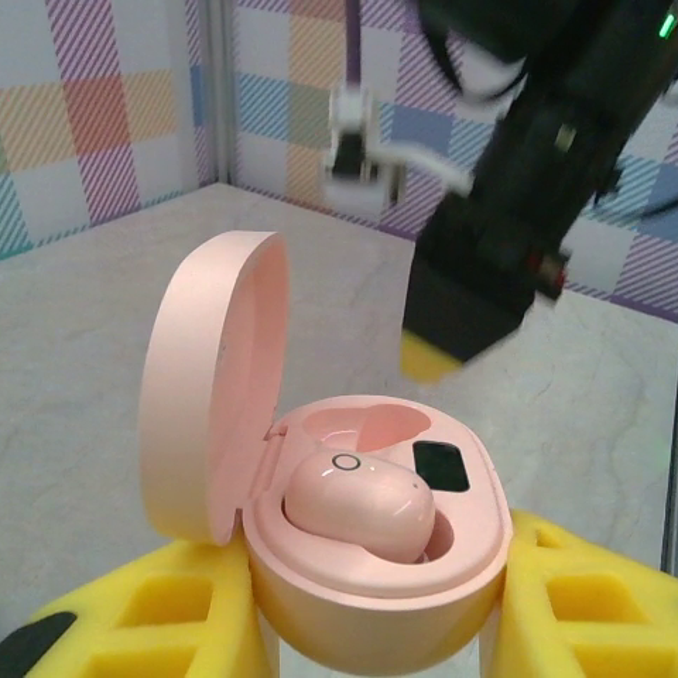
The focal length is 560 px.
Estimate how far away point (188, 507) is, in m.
0.060
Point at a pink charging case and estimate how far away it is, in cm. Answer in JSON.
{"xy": [369, 615], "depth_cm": 6.3}
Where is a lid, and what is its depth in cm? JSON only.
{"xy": [211, 380], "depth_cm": 5.6}
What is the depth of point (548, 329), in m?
0.616
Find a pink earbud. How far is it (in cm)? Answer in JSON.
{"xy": [369, 502], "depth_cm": 7.1}
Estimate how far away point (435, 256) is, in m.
0.255
